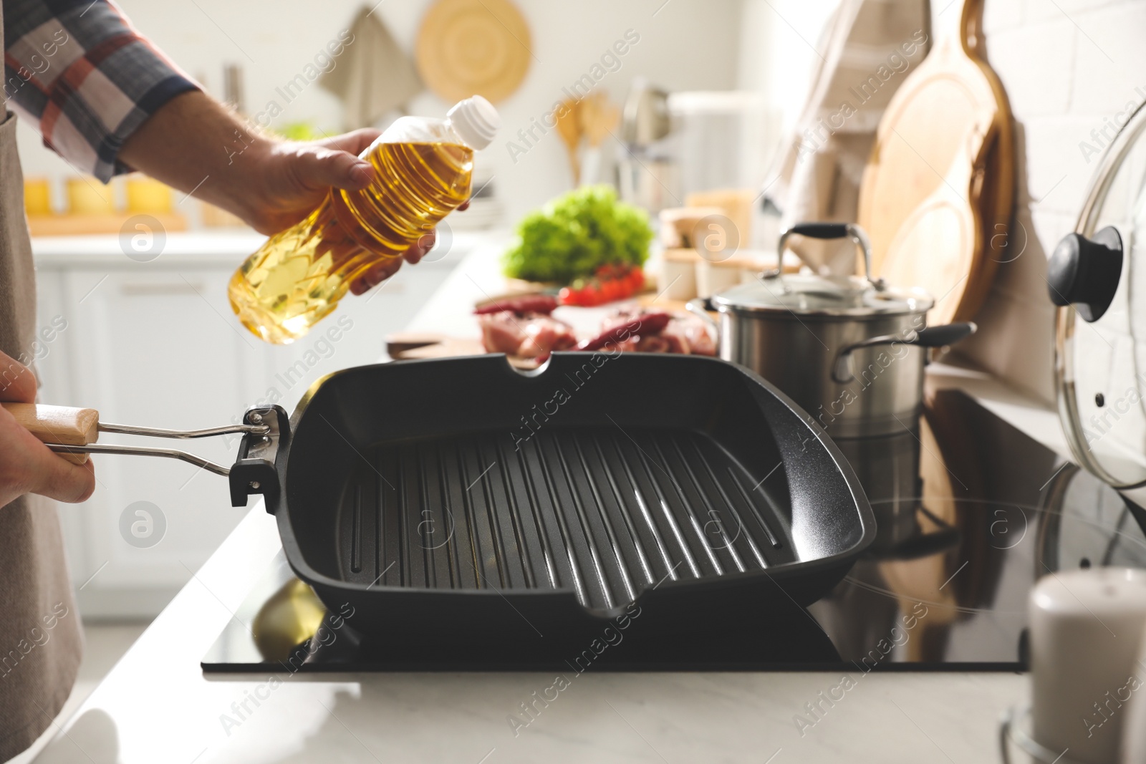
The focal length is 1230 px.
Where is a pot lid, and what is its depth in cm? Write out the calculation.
Position in the image: (822, 297)
Endpoints: (714, 294), (932, 301)
Apparent span = √((932 - 714)² + (301 - 294)²) = 218 px
Actual span ≈ 18.7 cm
Depth = focal length × actual span / apparent span = 1230 × 18.7 / 218 = 105.5 cm
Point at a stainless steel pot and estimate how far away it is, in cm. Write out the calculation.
Position in the image: (834, 340)
Endpoints: (691, 301), (922, 377)
Apparent span = √((922 - 691)² + (377 - 301)²) = 243 px
Actual span ≈ 20.5 cm
Depth = focal length × actual span / apparent span = 1230 × 20.5 / 243 = 103.8 cm
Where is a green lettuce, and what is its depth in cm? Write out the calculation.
Position in the image: (578, 237)
Endpoints: (502, 259), (647, 218)
Apparent span = √((647 - 502)² + (259 - 218)²) = 151 px
Actual span ≈ 23.4 cm
Depth = focal length × actual span / apparent span = 1230 × 23.4 / 151 = 190.6 cm
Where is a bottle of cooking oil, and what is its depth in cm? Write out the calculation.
Position in the image: (362, 221)
Endpoints: (243, 324), (493, 107)
Apparent span = √((493 - 243)² + (324 - 107)²) = 331 px
Actual span ≈ 27.3 cm
Depth = focal length × actual span / apparent span = 1230 × 27.3 / 331 = 101.4 cm
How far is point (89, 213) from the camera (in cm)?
276.9
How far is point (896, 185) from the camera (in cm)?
141.6
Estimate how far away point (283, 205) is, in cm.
104.7
